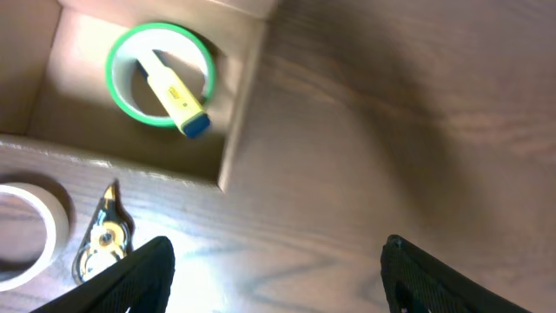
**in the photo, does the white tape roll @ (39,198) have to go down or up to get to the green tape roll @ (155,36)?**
Up

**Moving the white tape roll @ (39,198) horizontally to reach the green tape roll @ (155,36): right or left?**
Right

